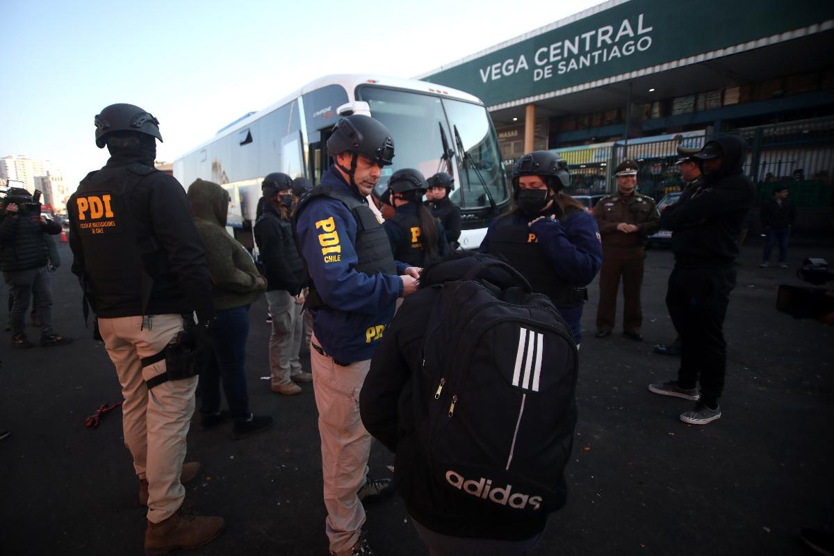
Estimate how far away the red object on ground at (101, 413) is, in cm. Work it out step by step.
Edges: (87, 428), (119, 401)
Physical size ≈ 36.0 cm
Size in pixels = √((119 − 87)² + (428 − 401)²) = 42 px
Focal length ≈ 420 px
Distance from the camera = focal length × physical size / size in pixels = 420 × 36.0 / 42 = 360.0 cm
